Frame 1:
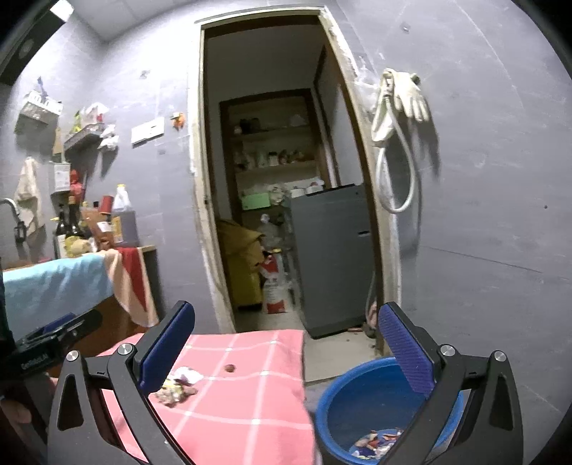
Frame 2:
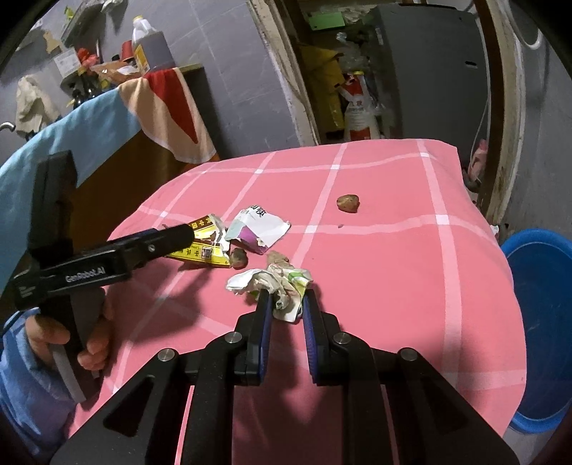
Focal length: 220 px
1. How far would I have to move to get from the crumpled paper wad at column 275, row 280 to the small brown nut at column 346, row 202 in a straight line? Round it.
10 cm
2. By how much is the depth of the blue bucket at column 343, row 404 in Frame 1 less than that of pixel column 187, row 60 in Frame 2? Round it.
10 cm
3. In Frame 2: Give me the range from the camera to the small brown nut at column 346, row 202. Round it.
18 cm
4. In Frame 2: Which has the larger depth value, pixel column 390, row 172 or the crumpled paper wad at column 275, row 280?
pixel column 390, row 172
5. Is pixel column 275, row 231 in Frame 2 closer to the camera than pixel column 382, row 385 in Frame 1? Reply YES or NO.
YES
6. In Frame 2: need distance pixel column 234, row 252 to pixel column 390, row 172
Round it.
16 cm
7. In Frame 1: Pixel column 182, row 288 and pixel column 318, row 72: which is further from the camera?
pixel column 318, row 72
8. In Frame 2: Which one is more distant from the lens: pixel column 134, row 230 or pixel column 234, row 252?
pixel column 134, row 230
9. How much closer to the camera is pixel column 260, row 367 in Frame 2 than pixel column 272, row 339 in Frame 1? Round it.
36 cm
